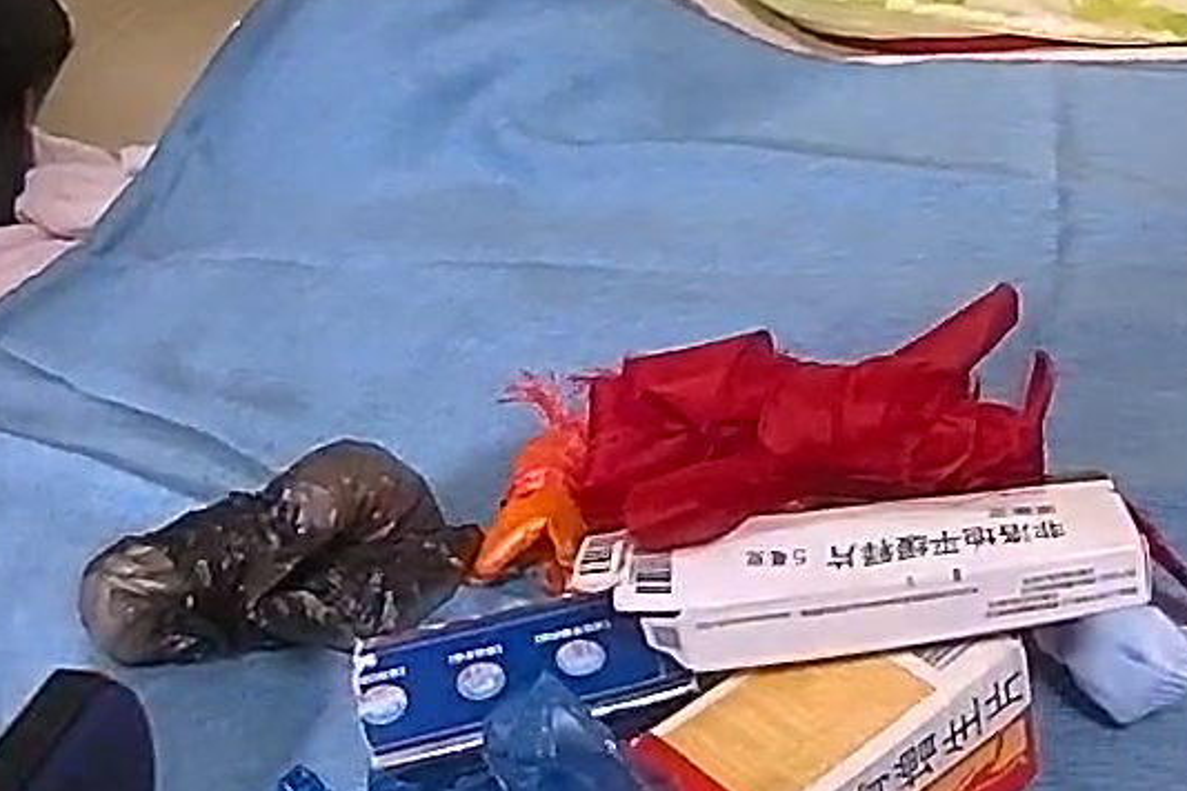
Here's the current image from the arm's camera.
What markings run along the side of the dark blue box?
It has a row of pale round spots with small white writing beside them.

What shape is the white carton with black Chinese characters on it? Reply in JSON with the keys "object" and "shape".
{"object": "white carton", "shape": "long rectangular box"}

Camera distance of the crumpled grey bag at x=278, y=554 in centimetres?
39

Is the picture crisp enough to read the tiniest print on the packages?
No, the image is rather soft and smeared, so the tiniest print can't be read.

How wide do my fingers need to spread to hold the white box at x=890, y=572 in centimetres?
3

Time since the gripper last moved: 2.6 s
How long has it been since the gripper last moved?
2.6 seconds

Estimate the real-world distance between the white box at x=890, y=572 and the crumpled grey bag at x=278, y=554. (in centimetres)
20

